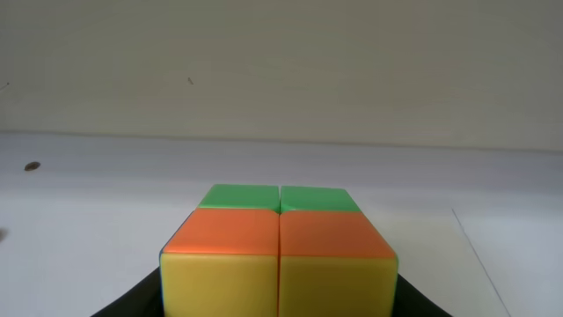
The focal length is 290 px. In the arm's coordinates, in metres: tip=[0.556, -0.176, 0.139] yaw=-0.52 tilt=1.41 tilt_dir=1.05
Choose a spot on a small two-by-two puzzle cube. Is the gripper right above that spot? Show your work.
Small two-by-two puzzle cube: pixel (302, 259)
Spot straight below the gripper: (280, 249)
Offset right in the picture ≈ 0.004 m
Offset up in the picture ≈ -0.022 m
Picture right, in the arm's axes = (cos(yaw), sin(yaw)) = (cos(-0.52), sin(-0.52)) = (0.868, -0.497)
Picture up, in the arm's axes = (-sin(yaw), cos(yaw)) = (0.497, 0.868)
Move = offset right * picture right + offset up * picture up = 0.004 * (0.868, -0.497) + (-0.022) * (0.497, 0.868) = (-0.007, -0.021) m
Target = tip + move = (0.556, -0.176) + (-0.007, -0.021) = (0.549, -0.197) m
Distance to move = sqrt((-0.007)^2 + (-0.021)^2) = 0.022 m
Lined up (within 0.02 m)? 0.022 >= 0.02, so no
